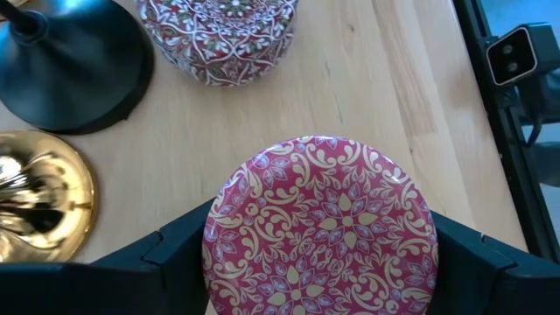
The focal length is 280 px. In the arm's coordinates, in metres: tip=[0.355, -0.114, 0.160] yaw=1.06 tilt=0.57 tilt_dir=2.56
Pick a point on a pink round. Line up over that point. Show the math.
Pink round: at (319, 222)
Going straight down, the gripper lands at: (308, 209)
Error right in the picture ≈ -0.002 m
Error up in the picture ≈ -0.005 m
Picture right, in the arm's axes = (cos(yaw), sin(yaw)) = (cos(1.06), sin(1.06)) = (0.489, 0.872)
Picture up, in the arm's axes = (-sin(yaw), cos(yaw)) = (-0.872, 0.489)
Move = error right * picture right + error up * picture up = -0.002 * (0.489, 0.872) + (-0.005) * (-0.872, 0.489) = (0.003, -0.004) m
Goal = tip + move = (0.355, -0.114) + (0.003, -0.004) = (0.358, -0.118) m
Length of the move = sqrt(0.003^2 + (-0.004)^2) = 0.005 m
Already lined up (within 0.02 m)? 0.005 < 0.02, so yes
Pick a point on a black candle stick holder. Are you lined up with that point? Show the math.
Black candle stick holder: at (74, 70)
Going straight down, the gripper lands at: (308, 209)
Error right in the picture ≈ -0.099 m
Error up in the picture ≈ 0.059 m
Picture right, in the arm's axes = (cos(yaw), sin(yaw)) = (cos(1.06), sin(1.06)) = (0.489, 0.872)
Picture up, in the arm's axes = (-sin(yaw), cos(yaw)) = (-0.872, 0.489)
Move = error right * picture right + error up * picture up = -0.099 * (0.489, 0.872) + 0.059 * (-0.872, 0.489) = (-0.100, -0.057) m
Goal = tip + move = (0.355, -0.114) + (-0.100, -0.057) = (0.255, -0.171) m
Length of the move = sqrt((-0.100)^2 + (-0.057)^2) = 0.115 m
Lined up (within 0.02 m)? 0.115 >= 0.02, so no
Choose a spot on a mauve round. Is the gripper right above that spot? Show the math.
Mauve round: at (220, 39)
Going straight down, the gripper lands at: (308, 209)
Error right in the picture ≈ -0.033 m
Error up in the picture ≈ 0.059 m
Picture right, in the arm's axes = (cos(yaw), sin(yaw)) = (cos(1.06), sin(1.06)) = (0.489, 0.872)
Picture up, in the arm's axes = (-sin(yaw), cos(yaw)) = (-0.872, 0.489)
Move = error right * picture right + error up * picture up = -0.033 * (0.489, 0.872) + 0.059 * (-0.872, 0.489) = (-0.068, 0.000) m
Goal = tip + move = (0.355, -0.114) + (-0.068, 0.000) = (0.287, -0.114) m
Length of the move = sqrt((-0.068)^2 + 0.000^2) = 0.068 m
Lined up (within 0.02 m)? 0.068 >= 0.02, so no
